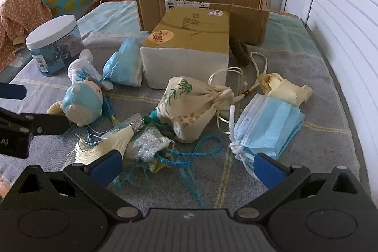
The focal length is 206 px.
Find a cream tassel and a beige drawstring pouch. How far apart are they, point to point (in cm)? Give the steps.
Cream tassel: at (99, 148), depth ~ 16.8 cm
Beige drawstring pouch: at (192, 106), depth ~ 18.8 cm
Difference in the image plane ~ 9.0 cm
Depth difference = 18.8 - 16.8 = 2.0 cm
Distance = sqrt(difference in the image plane**2 + depth difference**2) = sqrt(9.0**2 + 2.0**2) = 9.2 cm
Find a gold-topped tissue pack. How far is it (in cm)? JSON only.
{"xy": [190, 46], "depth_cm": 20.7}
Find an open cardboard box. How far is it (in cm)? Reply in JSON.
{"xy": [250, 20], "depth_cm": 28.8}
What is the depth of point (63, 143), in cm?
19.7
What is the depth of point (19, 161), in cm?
17.6
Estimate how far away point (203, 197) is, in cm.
15.8
